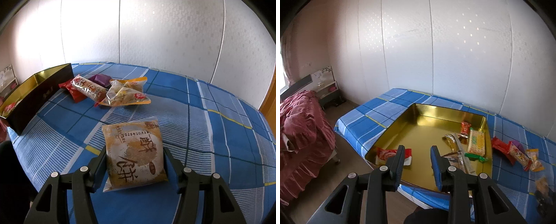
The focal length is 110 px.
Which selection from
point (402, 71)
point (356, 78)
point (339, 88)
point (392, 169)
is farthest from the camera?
point (339, 88)

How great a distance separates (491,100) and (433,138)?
35.6cm

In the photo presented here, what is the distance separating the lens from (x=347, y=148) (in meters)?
0.82

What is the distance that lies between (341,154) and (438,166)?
1.00m

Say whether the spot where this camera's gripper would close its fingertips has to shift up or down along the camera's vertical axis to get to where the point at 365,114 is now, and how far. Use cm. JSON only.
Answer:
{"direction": "up", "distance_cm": 6.4}

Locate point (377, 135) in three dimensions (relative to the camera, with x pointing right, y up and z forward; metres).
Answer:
(-0.135, -0.050, 0.343)

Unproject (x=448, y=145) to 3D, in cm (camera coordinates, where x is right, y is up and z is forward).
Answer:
(9.1, -7.4, 29.3)

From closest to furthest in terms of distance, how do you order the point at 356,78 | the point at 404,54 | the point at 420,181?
1. the point at 420,181
2. the point at 404,54
3. the point at 356,78

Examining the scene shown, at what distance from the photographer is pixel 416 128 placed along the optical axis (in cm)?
36.6

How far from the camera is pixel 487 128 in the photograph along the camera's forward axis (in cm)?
27.1

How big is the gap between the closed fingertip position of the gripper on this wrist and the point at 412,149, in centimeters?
16.7

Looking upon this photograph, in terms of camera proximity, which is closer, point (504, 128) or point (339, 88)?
point (504, 128)

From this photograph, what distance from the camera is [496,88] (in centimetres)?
37.0

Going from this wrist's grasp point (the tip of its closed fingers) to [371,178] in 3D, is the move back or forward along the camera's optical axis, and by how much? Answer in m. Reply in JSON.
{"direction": "back", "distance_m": 0.069}

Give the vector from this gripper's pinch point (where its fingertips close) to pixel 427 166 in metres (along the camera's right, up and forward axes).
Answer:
(0.025, -0.079, 0.113)

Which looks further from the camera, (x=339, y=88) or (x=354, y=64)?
(x=339, y=88)

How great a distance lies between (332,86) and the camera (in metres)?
1.70

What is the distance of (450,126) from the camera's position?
1.181 ft

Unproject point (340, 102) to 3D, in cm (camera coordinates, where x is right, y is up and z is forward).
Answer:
(-156.2, 37.6, 173.7)

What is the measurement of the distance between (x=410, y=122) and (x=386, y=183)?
1.089ft

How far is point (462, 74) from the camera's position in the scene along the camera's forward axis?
17.39 inches

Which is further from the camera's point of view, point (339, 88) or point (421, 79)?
point (339, 88)

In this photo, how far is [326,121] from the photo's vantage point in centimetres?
76.6

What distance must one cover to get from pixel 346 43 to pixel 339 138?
1.17 metres

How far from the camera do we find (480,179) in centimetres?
5.7

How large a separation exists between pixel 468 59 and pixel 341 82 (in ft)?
6.55

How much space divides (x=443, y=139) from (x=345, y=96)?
207.4cm
